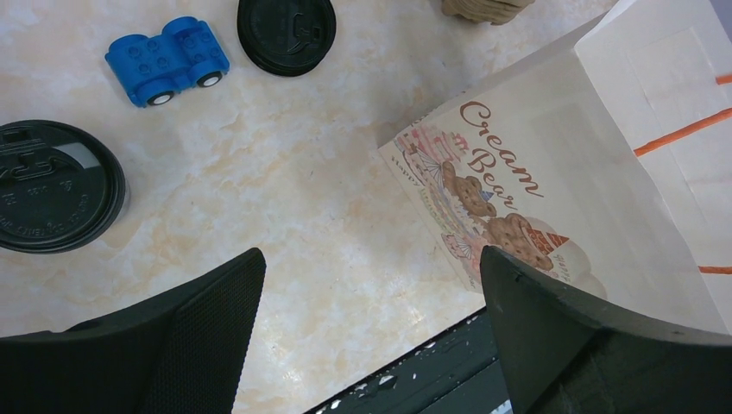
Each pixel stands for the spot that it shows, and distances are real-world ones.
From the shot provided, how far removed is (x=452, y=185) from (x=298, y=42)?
20.7 cm

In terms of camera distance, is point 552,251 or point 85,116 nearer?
point 552,251

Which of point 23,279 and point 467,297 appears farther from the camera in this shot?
point 467,297

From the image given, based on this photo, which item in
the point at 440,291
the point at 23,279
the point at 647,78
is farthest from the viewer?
the point at 440,291

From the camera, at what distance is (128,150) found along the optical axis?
34.7cm

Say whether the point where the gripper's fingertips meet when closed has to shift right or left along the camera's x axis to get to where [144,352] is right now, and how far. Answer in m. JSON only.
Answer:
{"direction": "left", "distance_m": 0.044}

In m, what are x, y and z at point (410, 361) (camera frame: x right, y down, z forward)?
(0.044, 0.179, 0.430)

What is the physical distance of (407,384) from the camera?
0.427 metres

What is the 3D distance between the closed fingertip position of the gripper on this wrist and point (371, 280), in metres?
0.280

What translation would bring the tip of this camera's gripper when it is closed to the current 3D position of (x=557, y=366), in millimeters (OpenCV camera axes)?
(44, 18, -62)

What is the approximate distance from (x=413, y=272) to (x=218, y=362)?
1.150 feet

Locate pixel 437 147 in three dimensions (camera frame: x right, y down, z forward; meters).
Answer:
(0.057, -0.052, 0.326)

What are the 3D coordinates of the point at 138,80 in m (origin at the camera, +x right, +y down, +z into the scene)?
(-0.203, -0.110, 0.321)

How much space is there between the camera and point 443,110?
0.976 feet

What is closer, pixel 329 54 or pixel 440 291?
pixel 329 54

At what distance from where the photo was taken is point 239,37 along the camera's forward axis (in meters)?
0.364

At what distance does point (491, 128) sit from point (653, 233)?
0.373 ft

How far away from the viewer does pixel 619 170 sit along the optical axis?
0.199 metres

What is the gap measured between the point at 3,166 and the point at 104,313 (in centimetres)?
15.7

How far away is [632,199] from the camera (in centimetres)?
20.5

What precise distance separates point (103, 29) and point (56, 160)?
17.4 centimetres

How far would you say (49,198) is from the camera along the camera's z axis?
9.52 inches

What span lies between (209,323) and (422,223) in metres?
0.365

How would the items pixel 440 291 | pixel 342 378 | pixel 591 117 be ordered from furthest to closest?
pixel 440 291
pixel 342 378
pixel 591 117

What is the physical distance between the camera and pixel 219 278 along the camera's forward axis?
10.7 centimetres

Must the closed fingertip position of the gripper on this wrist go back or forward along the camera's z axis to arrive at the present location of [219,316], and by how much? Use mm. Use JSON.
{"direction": "back", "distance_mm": 45}

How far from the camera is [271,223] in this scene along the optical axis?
38.8 centimetres
